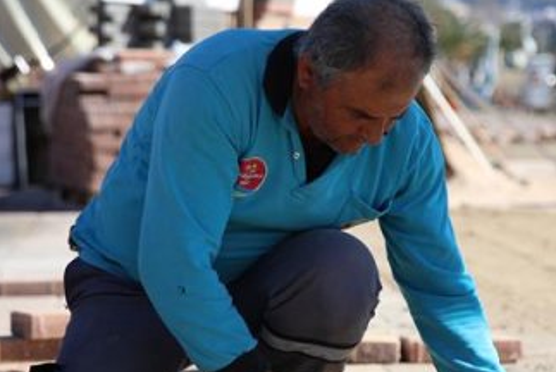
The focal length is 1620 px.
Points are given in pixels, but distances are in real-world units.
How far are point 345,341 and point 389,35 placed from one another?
0.94m

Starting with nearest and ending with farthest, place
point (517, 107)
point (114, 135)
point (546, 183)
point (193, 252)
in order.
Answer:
1. point (193, 252)
2. point (114, 135)
3. point (546, 183)
4. point (517, 107)

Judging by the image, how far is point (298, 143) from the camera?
3.79 meters

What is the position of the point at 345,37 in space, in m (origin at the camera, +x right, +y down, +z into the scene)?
(0.14, -0.32, 3.46)

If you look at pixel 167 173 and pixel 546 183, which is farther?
pixel 546 183

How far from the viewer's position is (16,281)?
805 cm

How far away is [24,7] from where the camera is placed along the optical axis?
62.8 ft

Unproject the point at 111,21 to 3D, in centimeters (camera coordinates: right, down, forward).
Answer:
(-160, -158, 1568)

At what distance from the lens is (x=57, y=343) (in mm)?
6076

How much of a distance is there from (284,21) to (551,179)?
5.34m

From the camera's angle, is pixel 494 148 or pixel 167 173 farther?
pixel 494 148

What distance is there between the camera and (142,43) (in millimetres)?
15179

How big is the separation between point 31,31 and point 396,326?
12.6 m

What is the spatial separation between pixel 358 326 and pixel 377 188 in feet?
1.15

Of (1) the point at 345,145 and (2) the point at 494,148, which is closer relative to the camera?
(1) the point at 345,145

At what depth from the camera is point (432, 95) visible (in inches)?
656

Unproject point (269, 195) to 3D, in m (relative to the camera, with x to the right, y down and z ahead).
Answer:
(-0.02, 0.02, 3.90)

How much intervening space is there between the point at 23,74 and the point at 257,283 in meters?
13.8

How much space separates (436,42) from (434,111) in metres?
13.6

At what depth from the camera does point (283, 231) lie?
4099mm

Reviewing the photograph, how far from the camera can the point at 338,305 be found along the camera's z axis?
3.96 m

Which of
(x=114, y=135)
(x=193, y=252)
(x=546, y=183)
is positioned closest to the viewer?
(x=193, y=252)

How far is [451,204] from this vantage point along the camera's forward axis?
15.2 metres
